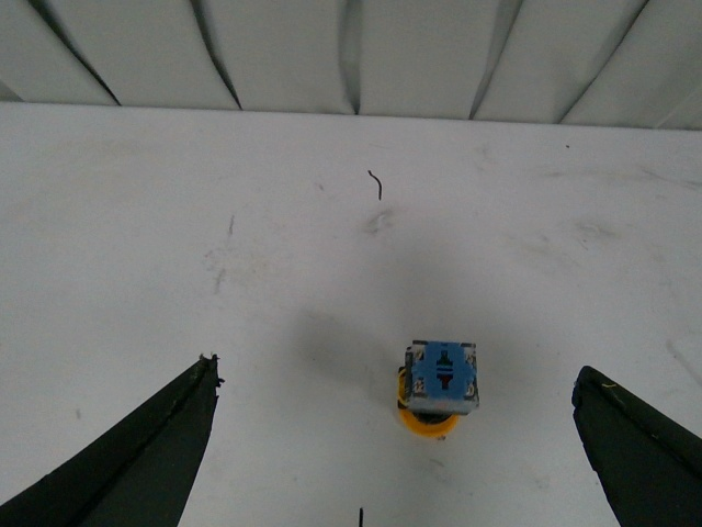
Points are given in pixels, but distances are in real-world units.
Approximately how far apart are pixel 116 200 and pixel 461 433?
0.33 metres

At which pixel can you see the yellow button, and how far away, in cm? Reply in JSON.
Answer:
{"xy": [441, 379], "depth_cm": 21.1}

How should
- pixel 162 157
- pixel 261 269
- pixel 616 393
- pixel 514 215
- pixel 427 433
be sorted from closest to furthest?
pixel 616 393 → pixel 427 433 → pixel 261 269 → pixel 514 215 → pixel 162 157

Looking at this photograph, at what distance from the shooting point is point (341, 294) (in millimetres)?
321

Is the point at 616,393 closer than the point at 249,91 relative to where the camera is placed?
Yes

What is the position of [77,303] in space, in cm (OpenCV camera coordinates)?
(-20.2, 2.5, 32.1)

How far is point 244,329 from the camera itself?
307 mm

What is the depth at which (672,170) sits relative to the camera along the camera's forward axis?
0.38 metres

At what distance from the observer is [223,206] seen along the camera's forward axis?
1.201ft

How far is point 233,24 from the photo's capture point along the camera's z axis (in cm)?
33.7

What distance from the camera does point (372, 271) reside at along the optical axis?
33.1 centimetres

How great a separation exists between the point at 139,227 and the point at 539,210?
32.9cm

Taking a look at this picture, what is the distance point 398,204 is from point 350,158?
6.7 cm

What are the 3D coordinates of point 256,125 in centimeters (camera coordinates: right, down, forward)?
(-9.1, -13.8, 41.7)

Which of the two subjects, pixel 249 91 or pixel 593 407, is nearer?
pixel 593 407

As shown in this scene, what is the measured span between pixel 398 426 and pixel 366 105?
28.4 cm

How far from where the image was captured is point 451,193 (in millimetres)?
371

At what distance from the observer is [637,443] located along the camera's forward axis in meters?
0.08
